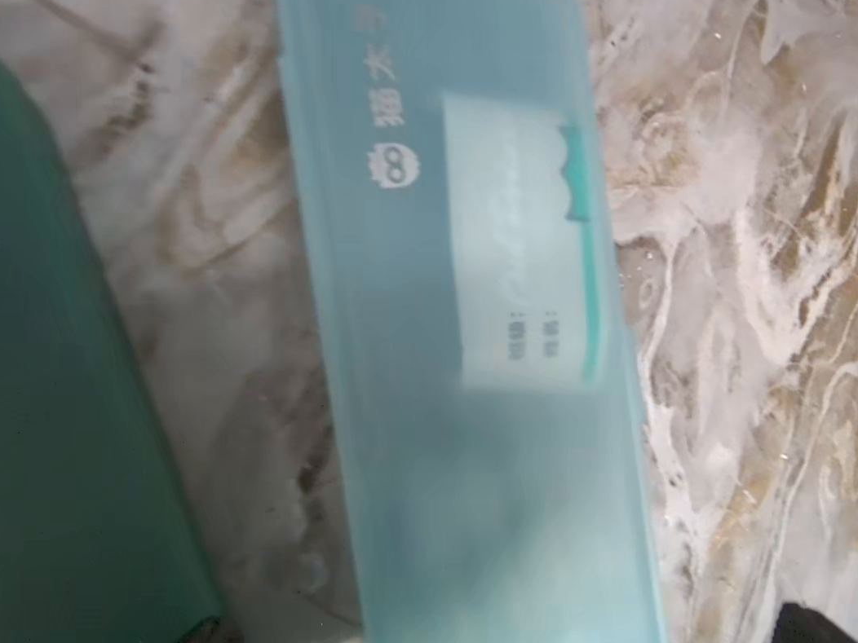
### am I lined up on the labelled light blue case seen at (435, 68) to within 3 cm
No.

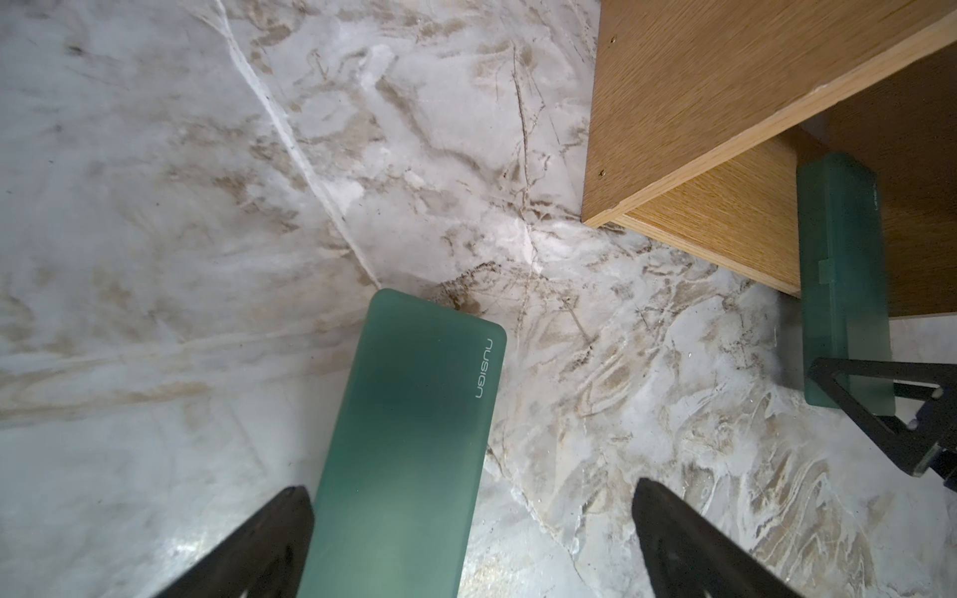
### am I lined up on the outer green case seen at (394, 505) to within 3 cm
No.

